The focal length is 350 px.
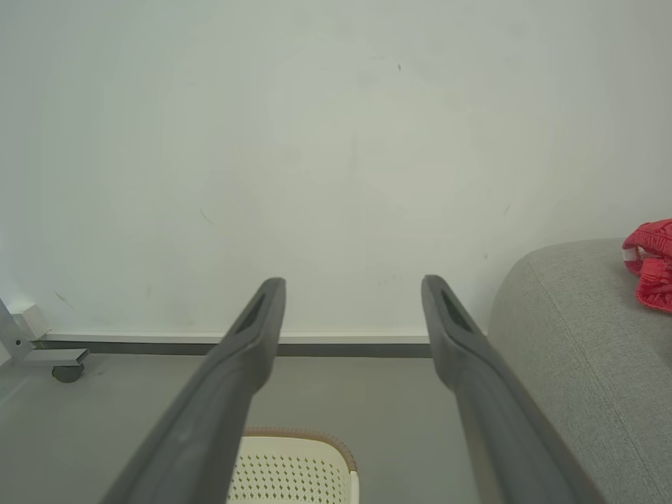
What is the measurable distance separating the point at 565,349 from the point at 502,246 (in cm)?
31.3

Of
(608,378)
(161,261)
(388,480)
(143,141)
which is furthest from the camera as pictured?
(161,261)

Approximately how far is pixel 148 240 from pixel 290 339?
37.2cm

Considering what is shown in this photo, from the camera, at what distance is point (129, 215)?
72.9cm

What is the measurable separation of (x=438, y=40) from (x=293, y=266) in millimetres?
473

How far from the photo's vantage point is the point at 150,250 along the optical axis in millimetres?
760

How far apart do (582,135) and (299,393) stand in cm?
71.1

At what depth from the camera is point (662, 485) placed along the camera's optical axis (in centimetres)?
20.0

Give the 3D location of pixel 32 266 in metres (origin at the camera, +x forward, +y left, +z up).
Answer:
(0.837, 0.707, -0.033)

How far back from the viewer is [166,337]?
2.841ft

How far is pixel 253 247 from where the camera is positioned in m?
0.711

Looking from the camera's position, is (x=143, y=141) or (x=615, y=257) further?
(x=143, y=141)

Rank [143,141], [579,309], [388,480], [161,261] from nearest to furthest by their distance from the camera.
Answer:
[579,309], [388,480], [143,141], [161,261]

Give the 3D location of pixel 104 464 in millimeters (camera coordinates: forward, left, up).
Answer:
(650, 425, -391)

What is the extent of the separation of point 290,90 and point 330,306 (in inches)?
16.80

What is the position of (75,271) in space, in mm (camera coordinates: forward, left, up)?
(821, 593, -46)

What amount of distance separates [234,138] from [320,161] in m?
0.156

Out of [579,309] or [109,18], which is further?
[109,18]

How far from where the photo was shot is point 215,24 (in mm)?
543

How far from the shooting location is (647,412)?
237 millimetres

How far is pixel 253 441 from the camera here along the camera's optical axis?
1.629 ft

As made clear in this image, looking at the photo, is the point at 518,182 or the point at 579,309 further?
the point at 518,182

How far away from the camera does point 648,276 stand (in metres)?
0.302
